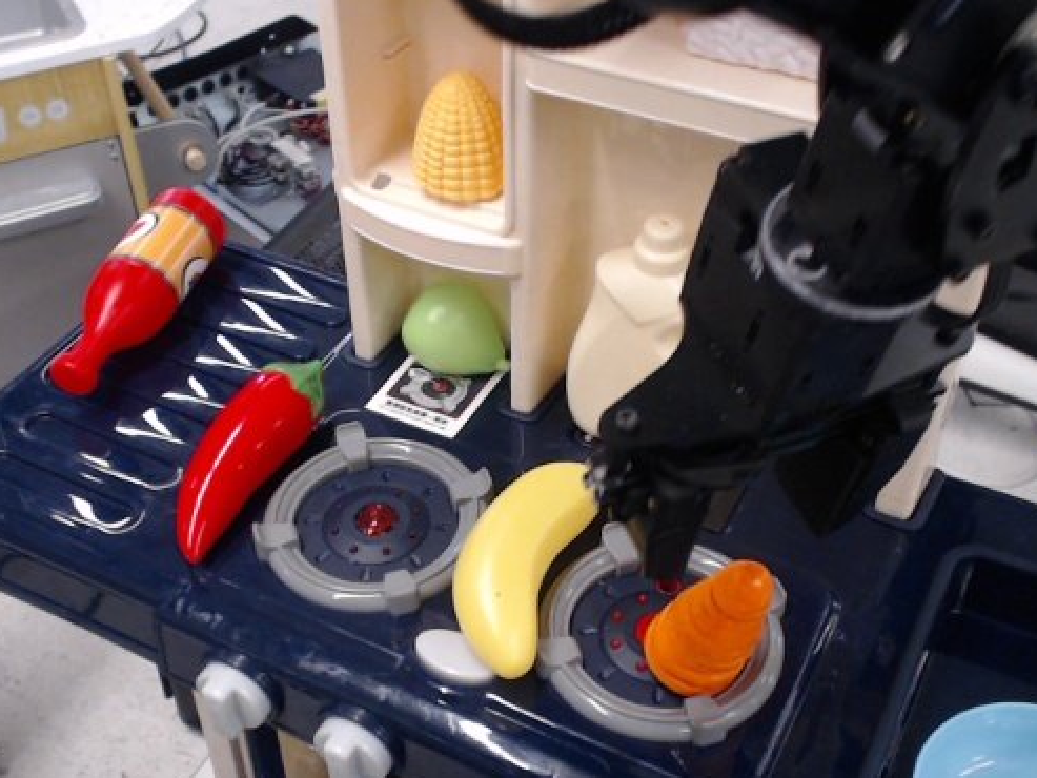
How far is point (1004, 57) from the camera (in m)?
0.205
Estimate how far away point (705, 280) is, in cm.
30.7
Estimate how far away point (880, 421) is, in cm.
32.9
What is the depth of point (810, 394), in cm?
29.3
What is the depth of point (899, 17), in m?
0.189
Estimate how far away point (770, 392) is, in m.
0.294
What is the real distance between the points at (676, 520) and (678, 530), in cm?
0.6
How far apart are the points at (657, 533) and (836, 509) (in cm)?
7.3
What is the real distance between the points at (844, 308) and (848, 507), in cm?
10.8
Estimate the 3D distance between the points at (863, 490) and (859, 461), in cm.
1.0
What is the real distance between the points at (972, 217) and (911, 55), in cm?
5.2
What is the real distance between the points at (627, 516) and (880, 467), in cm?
6.8
